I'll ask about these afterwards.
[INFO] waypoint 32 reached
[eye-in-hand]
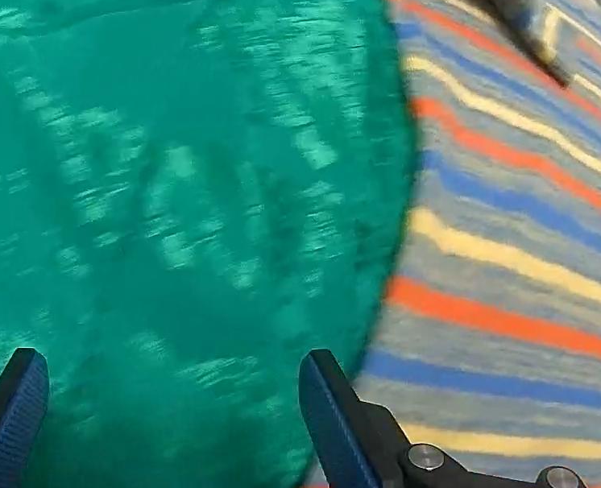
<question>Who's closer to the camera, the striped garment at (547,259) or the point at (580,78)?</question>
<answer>the striped garment at (547,259)</answer>
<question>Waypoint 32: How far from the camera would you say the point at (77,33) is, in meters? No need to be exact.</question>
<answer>0.15 m</answer>
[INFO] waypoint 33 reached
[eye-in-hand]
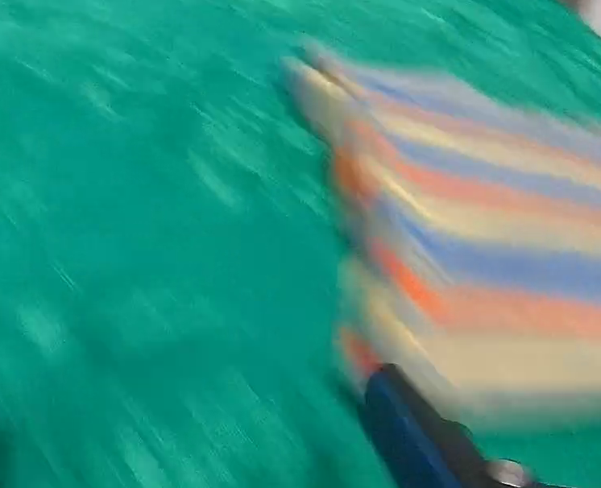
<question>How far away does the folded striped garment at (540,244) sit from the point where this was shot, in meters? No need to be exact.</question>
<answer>0.24 m</answer>
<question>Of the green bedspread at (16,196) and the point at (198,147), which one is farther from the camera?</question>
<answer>the point at (198,147)</answer>
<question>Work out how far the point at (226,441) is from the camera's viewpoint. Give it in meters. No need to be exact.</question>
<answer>0.14 m</answer>
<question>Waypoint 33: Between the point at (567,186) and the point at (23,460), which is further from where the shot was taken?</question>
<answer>the point at (567,186)</answer>
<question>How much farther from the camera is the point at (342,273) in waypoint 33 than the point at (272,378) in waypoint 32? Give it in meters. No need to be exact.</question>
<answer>0.06 m</answer>
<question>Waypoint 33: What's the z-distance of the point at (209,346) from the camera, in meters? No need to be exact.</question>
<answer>0.16 m</answer>
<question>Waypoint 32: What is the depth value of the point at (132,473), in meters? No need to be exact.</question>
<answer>0.12 m</answer>
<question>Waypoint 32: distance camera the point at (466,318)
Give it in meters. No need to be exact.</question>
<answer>0.17 m</answer>
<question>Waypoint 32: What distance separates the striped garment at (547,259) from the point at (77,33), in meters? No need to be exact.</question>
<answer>0.21 m</answer>
